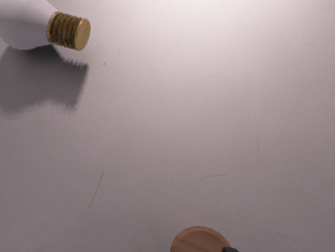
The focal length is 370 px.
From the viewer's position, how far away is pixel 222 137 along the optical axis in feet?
0.590

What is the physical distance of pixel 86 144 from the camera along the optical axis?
0.179m

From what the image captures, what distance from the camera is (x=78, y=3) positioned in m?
0.206

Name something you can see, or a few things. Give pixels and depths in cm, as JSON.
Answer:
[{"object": "bulb", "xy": [37, 23], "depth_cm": 17.2}]

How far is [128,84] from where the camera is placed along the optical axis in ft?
0.620

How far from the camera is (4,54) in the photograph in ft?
0.643

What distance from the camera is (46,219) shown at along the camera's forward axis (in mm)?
167

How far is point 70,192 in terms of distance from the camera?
0.171 meters
